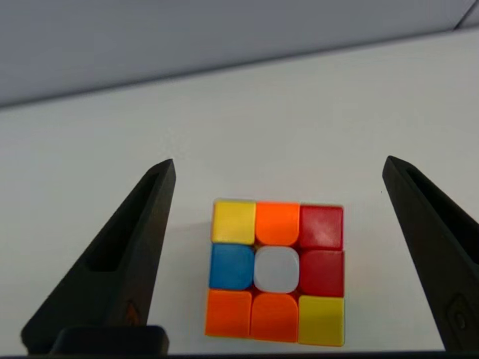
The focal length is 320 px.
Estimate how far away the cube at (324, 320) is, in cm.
13.5
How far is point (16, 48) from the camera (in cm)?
17.8
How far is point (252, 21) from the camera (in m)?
0.186
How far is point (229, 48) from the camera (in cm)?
20.8
